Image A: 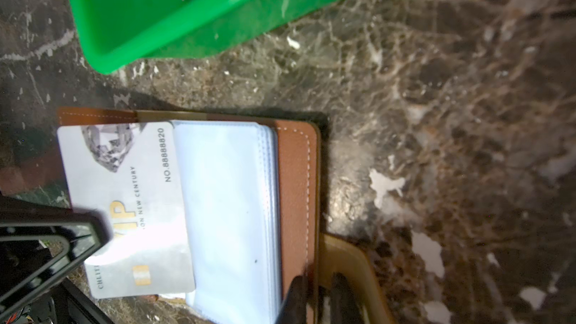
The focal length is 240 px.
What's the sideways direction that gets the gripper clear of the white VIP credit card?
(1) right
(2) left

1

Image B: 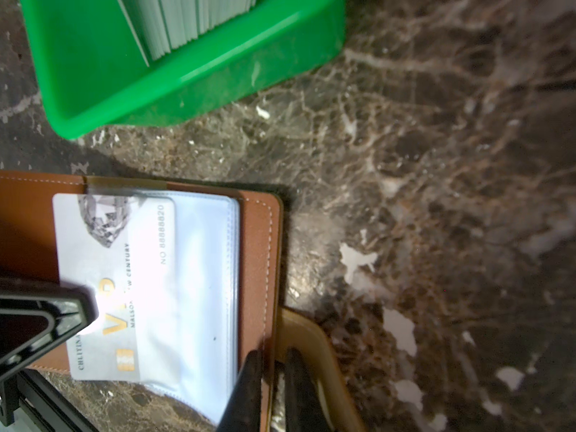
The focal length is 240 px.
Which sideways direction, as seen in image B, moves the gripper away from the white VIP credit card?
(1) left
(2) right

2

